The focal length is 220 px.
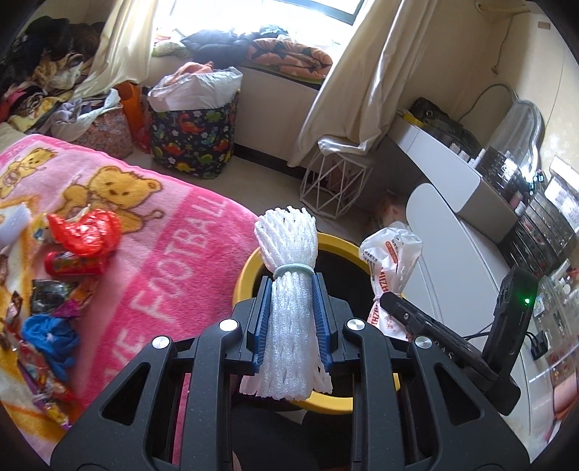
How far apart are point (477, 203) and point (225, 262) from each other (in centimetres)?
67.8

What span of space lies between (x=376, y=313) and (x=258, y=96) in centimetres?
141.1

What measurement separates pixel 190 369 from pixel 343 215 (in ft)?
4.746

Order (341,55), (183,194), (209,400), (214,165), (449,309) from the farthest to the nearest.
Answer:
(214,165), (341,55), (449,309), (183,194), (209,400)

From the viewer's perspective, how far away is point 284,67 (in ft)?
3.625

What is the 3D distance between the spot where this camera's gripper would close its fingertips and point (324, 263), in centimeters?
25.5

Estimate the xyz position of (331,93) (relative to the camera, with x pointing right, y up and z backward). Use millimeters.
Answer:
(233, 752, -1042)

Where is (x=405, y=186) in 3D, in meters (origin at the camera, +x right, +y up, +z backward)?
(0.810, 0.305, -1.385)

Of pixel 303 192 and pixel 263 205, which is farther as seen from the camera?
pixel 303 192

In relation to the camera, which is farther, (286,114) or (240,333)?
(286,114)

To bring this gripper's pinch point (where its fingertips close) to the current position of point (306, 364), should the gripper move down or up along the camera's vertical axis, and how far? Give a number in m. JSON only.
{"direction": "down", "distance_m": 0.023}

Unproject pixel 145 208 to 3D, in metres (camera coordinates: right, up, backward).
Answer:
(-0.227, 0.035, -0.298)

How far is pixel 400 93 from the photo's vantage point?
966 mm

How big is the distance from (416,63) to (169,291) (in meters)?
1.485

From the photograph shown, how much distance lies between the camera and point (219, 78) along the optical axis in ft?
2.951

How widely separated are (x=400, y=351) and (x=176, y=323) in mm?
230

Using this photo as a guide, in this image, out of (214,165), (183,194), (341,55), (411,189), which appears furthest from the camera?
(411,189)

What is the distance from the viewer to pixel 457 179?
53.9cm

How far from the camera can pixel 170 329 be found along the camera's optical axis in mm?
203

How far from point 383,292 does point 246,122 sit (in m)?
1.423

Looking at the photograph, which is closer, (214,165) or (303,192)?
(214,165)

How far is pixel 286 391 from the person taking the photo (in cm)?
7.3

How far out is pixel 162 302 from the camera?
22.1cm

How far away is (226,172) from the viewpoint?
4.454 feet

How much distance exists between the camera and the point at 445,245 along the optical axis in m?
0.536

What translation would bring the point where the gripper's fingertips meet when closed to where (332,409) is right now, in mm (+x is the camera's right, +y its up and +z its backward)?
(42, -140, -33)

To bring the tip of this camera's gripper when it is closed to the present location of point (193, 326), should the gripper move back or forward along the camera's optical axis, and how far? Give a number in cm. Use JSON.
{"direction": "forward", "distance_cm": 9.0}
